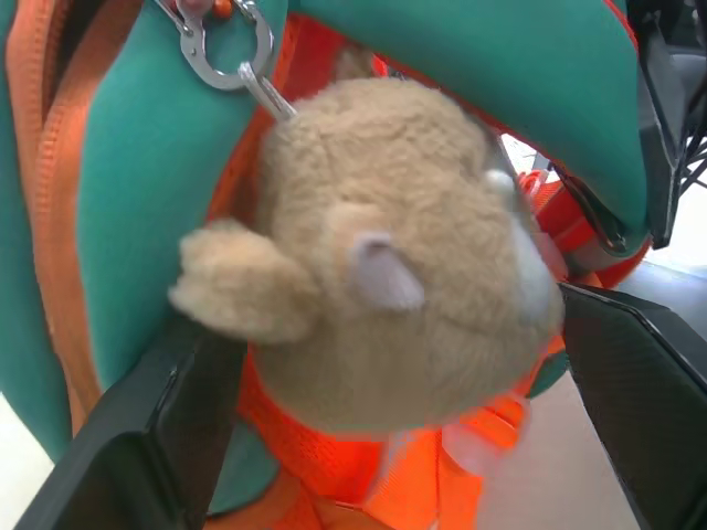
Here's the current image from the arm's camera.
Looking through the camera, the beige plush toy located at [398, 254] is about three inches away.
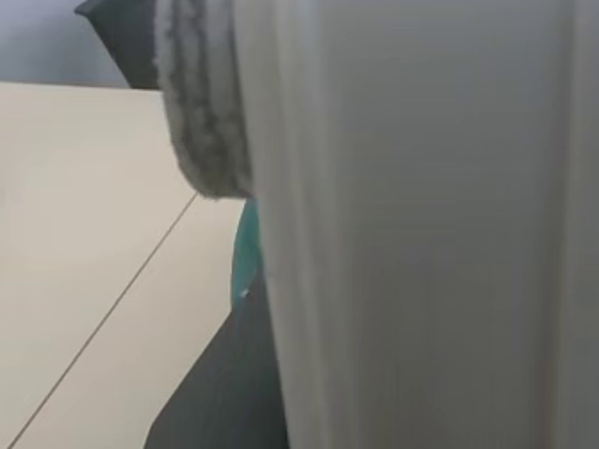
Looking through the camera, the surface at [138, 280] is about nineteen inches away.
